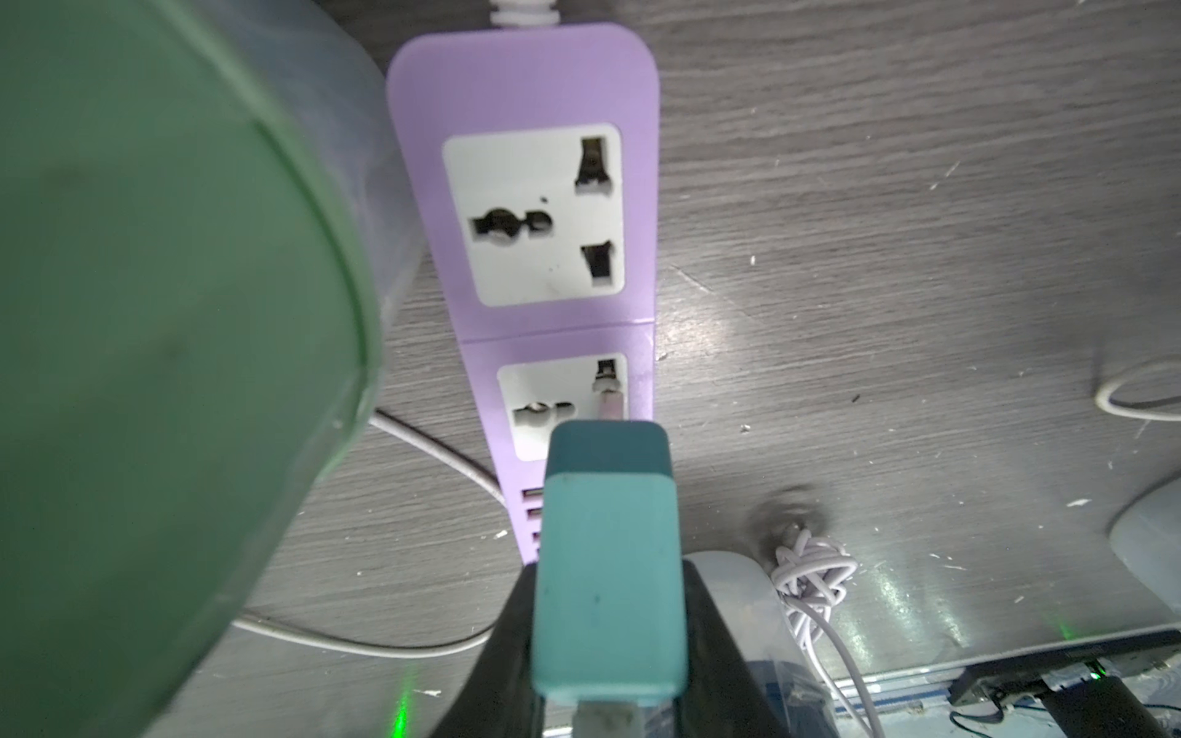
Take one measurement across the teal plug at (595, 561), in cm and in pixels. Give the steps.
True size: about 2.4 cm
Endpoints: (539, 561), (681, 563)
Size in pixels = sqrt((681 - 539)^2 + (563 - 561)^2) = 142 px
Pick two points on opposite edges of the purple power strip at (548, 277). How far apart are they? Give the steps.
True size: about 4.8 cm
Endpoints: (448, 306), (656, 246)
Size in pixels = sqrt((656 - 448)^2 + (306 - 246)^2) = 216 px
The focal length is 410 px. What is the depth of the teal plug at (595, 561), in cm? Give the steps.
Depth = focal length * true size / size in pixels = 410 * 2.4 / 142 = 6.9 cm
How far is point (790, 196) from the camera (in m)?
0.117
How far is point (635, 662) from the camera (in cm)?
6.4
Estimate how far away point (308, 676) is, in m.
0.239
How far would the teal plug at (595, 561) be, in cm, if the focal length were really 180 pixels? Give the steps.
Depth = focal length * true size / size in pixels = 180 * 2.4 / 142 = 3.0 cm
